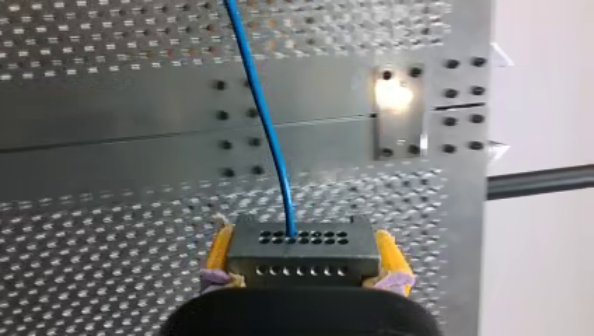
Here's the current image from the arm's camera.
Input: What distance separates the spot at pixel (x=413, y=203) from the spot at pixel (x=231, y=81)?
A. 24 cm
B. 42 cm
Output: A
Input: Say which is nearer to the lens: the spot at pixel (x=517, y=315) or the spot at pixel (x=13, y=93).
A. the spot at pixel (x=517, y=315)
B. the spot at pixel (x=13, y=93)
Output: B
Input: Estimate the distance from the camera to the spot at pixel (x=499, y=79).
A. 47 cm
B. 27 cm
C. 9 cm
D. 15 cm
Output: A
Input: Measure how far the spot at pixel (x=499, y=79) and the spot at pixel (x=229, y=128) are from each other.
A. 20 cm
B. 70 cm
C. 30 cm
D. 46 cm
Output: C
Input: How far does the camera sit from the spot at pixel (x=231, y=81)?
A. 42 cm
B. 16 cm
C. 26 cm
Output: A
